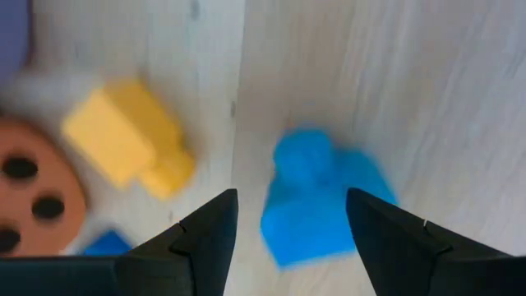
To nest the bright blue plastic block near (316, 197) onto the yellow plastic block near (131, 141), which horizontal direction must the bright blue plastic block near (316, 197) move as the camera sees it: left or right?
left
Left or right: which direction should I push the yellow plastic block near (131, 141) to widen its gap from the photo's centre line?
left
